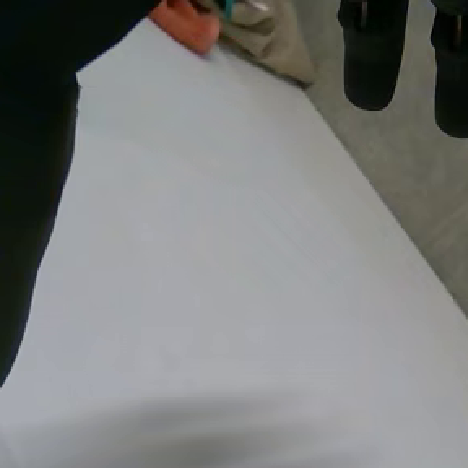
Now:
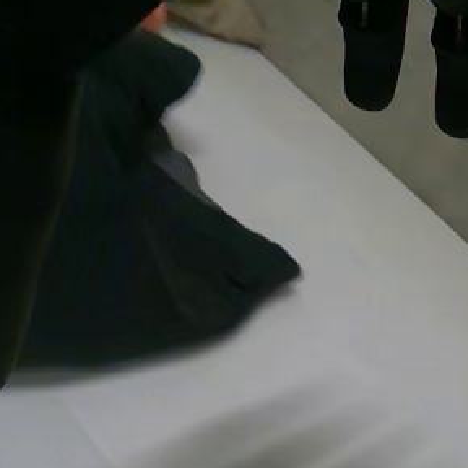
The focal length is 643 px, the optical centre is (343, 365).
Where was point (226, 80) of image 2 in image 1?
[262, 108]
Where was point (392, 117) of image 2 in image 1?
[415, 179]
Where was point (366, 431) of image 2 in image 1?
out of view
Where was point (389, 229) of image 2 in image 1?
[391, 289]
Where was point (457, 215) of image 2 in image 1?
[464, 291]
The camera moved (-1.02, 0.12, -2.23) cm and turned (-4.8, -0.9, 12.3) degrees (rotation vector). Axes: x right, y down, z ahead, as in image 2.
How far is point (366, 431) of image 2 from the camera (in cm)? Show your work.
Same point in image 1: out of view, so can't triangulate
Depth by eye ≈ 33.4 cm
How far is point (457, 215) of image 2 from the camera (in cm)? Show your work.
Same point in image 1: (464, 291)
Lens distortion: small
Without the rotation = (464, 291) rotated by (4.8, 0.9, -12.3) degrees = (452, 210)
Disparity in x = 452 − 457 = -5 px, too small to triangulate
Depth by eye ≈ 71.2 cm
